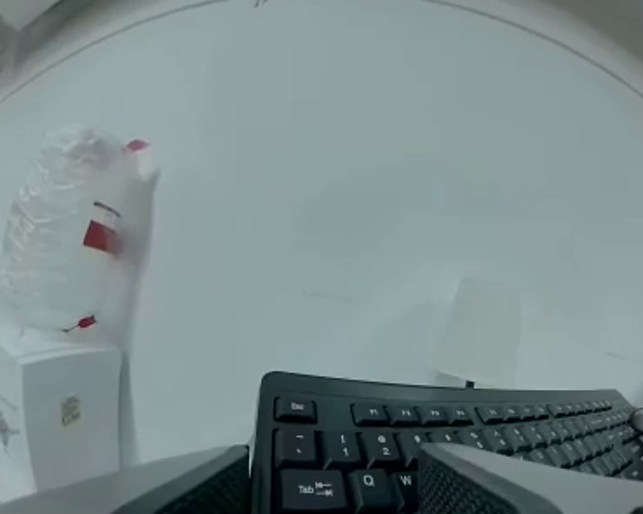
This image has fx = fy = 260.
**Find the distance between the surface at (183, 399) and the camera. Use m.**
approx. 0.546 meters

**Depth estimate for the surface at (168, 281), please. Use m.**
approx. 0.625 meters

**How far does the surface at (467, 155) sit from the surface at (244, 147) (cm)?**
approx. 55.8 centimeters

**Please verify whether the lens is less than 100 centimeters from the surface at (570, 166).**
yes

